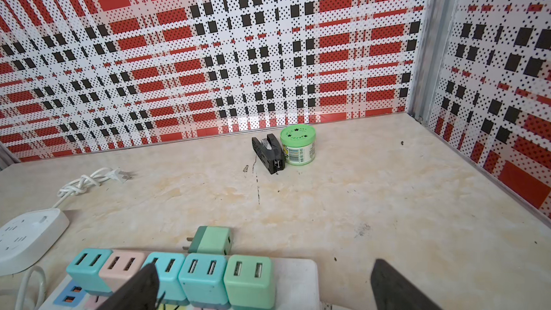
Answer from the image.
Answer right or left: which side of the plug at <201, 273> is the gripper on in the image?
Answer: Right.
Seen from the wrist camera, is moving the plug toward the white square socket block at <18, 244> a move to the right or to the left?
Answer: Left.
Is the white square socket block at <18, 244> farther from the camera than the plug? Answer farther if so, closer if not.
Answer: Farther.
